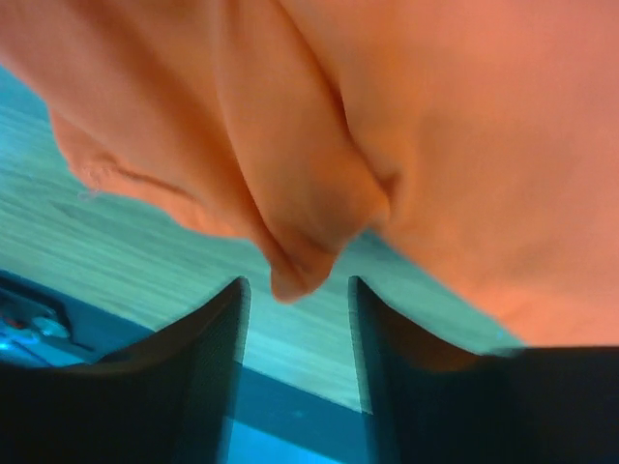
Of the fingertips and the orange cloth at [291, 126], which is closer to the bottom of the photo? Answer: the fingertips
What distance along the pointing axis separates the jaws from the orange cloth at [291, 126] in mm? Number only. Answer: 12
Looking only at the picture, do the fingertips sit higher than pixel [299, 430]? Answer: yes
